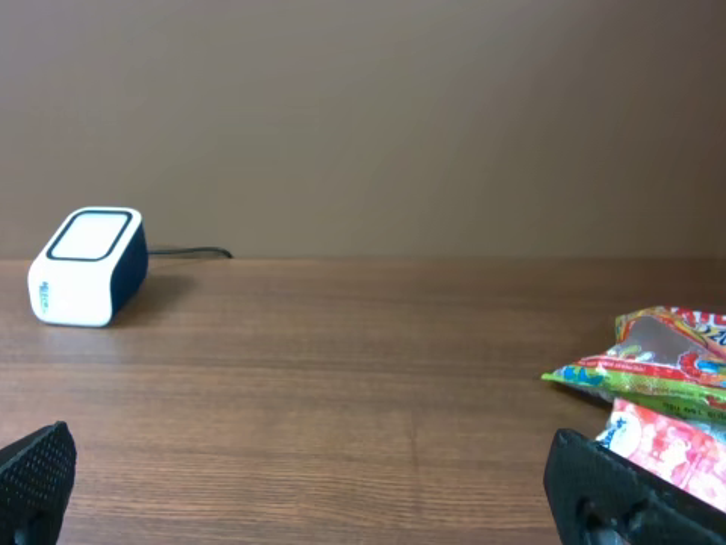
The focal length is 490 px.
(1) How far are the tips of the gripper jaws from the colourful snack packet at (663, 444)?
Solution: Close to 287 millimeters.
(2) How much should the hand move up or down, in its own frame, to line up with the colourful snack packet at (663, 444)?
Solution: You'd move 139 millimeters down.
